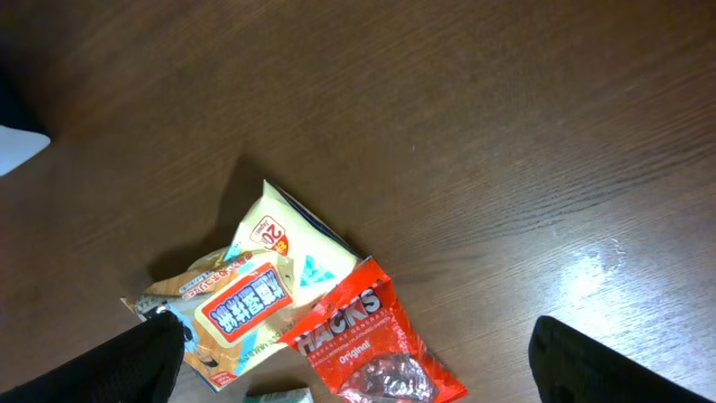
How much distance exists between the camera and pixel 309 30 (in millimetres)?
308

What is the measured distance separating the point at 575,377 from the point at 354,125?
0.875 feet

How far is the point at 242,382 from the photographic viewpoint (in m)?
0.37

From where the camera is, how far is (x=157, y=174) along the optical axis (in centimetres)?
34.2

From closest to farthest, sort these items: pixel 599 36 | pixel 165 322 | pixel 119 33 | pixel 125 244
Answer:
pixel 165 322 < pixel 599 36 < pixel 119 33 < pixel 125 244

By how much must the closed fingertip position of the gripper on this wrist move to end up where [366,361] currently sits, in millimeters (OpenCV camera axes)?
(10, 105, 220)

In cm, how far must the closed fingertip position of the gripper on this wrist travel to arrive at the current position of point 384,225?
23.8

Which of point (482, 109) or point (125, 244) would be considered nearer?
point (482, 109)

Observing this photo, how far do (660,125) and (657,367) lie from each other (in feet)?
0.72

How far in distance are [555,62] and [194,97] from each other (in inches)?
12.28

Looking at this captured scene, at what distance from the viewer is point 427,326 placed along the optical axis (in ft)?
1.13

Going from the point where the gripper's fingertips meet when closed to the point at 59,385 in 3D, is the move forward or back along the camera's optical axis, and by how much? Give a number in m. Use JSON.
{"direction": "back", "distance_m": 0.036}

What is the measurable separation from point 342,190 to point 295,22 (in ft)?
0.49

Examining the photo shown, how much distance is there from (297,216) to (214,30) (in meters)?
0.18

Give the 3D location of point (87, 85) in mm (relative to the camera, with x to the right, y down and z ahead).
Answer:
(-248, -106, 334)

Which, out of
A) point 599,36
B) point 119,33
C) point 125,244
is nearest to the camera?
point 599,36

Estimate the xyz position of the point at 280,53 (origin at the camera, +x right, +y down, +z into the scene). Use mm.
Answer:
(-64, -127, 313)

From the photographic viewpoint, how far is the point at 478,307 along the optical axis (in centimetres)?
33.6

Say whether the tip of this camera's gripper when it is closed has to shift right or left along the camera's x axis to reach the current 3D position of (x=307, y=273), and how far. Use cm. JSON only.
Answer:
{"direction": "left", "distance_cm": 4.0}

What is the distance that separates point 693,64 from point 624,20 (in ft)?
0.21

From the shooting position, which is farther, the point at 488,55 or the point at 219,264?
the point at 219,264

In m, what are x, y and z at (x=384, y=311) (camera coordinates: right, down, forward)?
(0.025, 0.095, 0.310)

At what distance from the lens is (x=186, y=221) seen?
34.8cm

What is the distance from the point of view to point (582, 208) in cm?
31.3

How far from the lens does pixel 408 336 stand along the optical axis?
31.4cm

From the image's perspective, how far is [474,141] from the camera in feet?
1.02

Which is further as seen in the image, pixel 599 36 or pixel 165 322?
pixel 599 36
